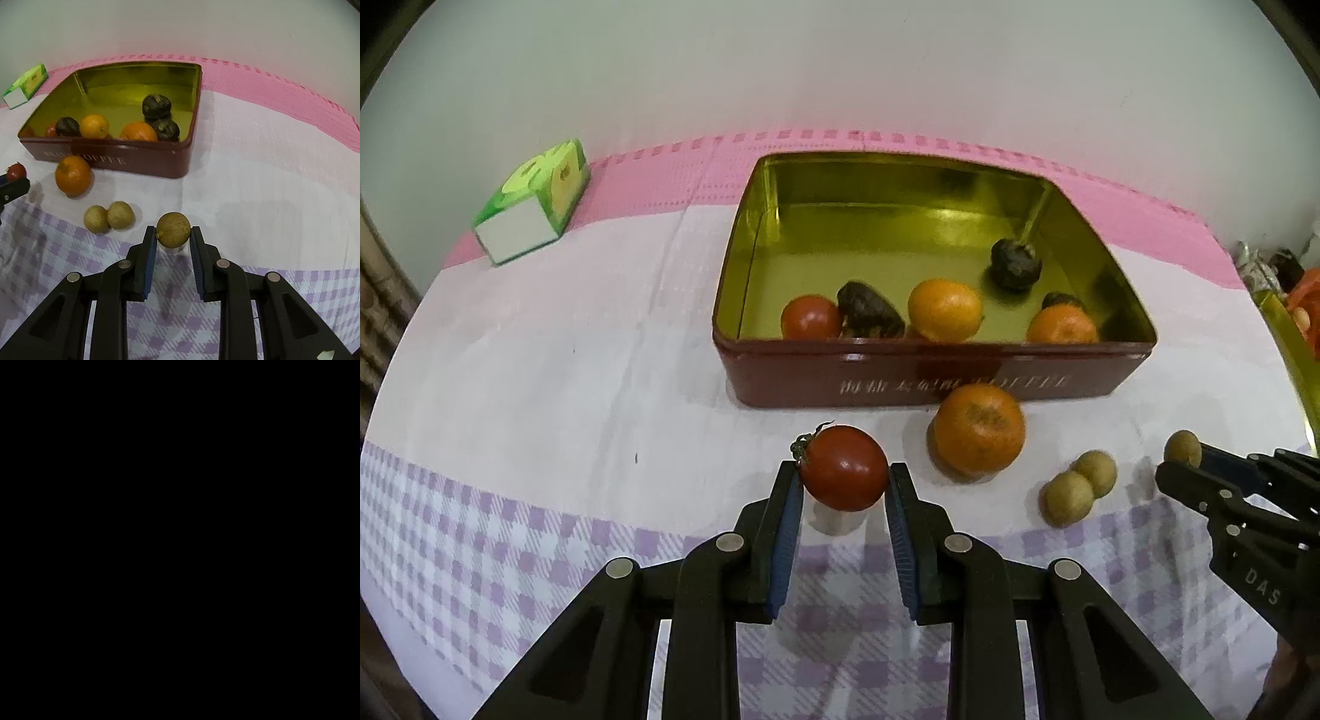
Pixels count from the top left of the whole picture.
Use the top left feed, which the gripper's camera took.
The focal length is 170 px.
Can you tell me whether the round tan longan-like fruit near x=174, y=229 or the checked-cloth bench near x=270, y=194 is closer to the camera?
The round tan longan-like fruit is nearer.
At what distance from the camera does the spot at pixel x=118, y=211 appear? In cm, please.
I'd say 13.6 cm.
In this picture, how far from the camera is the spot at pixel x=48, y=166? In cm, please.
I'd estimate 18.1 cm.
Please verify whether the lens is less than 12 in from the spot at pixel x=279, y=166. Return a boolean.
true
